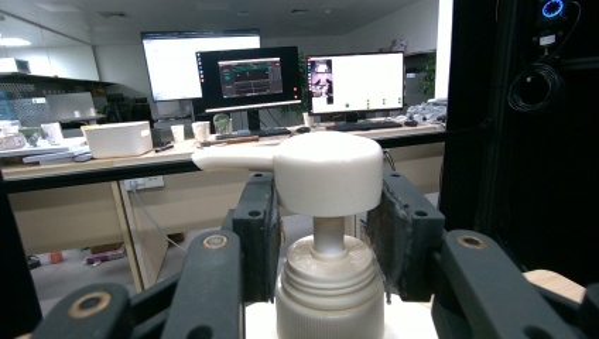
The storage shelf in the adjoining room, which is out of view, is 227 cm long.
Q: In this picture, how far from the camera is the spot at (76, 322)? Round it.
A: 2 in.
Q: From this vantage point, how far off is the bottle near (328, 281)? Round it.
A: 3 in.
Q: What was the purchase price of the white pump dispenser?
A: The photo cannot show its price.
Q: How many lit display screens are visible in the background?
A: There are three lit display screens.
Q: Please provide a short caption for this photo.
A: White pump dispenser between dark gripper jaws in an office
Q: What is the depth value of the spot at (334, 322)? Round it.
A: 3 in.
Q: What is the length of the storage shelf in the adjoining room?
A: The storage shelf in the adjoining room is 227 cm long.
